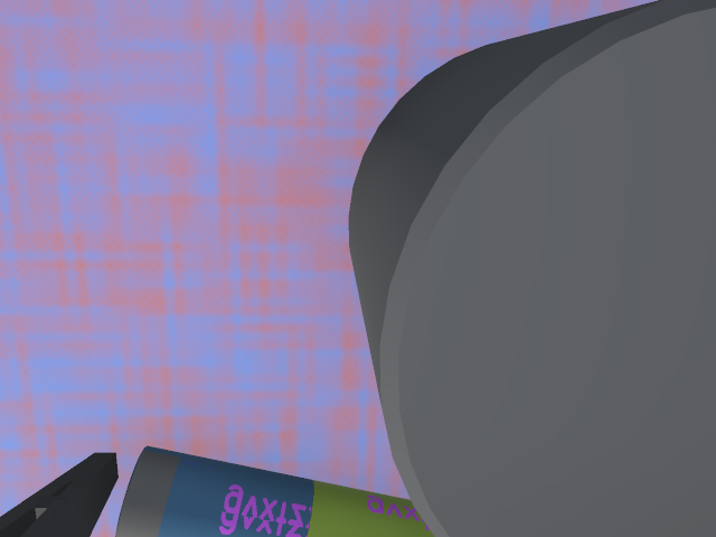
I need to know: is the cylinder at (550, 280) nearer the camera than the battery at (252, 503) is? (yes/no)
Yes.
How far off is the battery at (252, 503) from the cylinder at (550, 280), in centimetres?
Approximately 7.8 cm.
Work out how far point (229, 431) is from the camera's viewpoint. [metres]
Approximately 0.125 m.
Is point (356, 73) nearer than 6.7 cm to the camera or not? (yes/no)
No.
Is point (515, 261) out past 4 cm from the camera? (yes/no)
Yes.
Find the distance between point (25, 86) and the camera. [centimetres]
Approximately 10.7 cm.
